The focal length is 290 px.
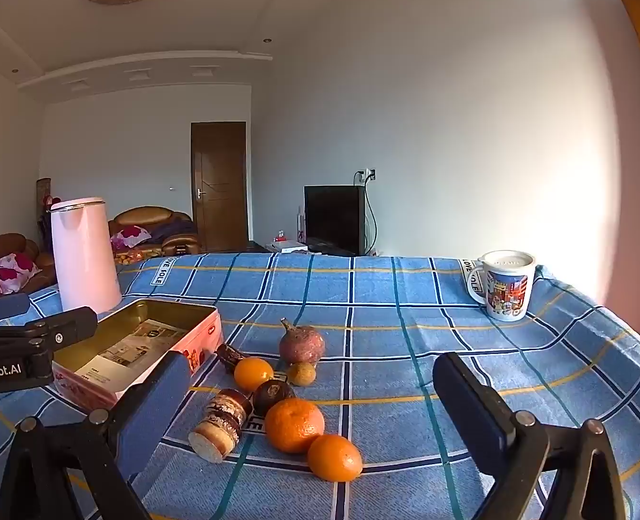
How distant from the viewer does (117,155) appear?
3363 mm

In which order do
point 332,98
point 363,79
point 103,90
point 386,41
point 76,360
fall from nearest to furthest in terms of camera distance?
point 76,360 < point 386,41 < point 363,79 < point 332,98 < point 103,90

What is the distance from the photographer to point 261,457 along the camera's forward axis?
186 mm

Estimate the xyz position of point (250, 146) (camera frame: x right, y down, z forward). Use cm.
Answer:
(-109.9, -182.2, 436.6)

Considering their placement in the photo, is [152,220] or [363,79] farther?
[152,220]

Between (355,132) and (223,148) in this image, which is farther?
(223,148)

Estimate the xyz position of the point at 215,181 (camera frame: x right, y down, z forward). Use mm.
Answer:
(-1625, -1243, 4263)

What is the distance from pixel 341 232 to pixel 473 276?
57.93 inches

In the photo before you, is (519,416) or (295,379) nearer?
(519,416)

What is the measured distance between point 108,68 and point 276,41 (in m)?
2.231

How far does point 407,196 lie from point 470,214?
44.4cm

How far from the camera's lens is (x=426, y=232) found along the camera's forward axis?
1.506 metres

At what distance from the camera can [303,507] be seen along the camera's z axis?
0.466 feet

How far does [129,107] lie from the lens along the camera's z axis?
10.782 ft

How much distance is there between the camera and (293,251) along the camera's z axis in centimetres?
231.2

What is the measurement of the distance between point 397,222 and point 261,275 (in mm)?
1315

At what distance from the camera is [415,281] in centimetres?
50.6

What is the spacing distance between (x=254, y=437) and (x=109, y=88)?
16.283 feet

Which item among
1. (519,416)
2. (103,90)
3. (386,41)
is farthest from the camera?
(103,90)

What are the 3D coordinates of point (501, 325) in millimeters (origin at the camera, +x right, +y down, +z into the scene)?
(286, 100, 388)

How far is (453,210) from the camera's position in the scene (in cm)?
131.9

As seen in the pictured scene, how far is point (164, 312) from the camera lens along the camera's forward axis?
1.258ft

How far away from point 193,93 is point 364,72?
10.834 ft
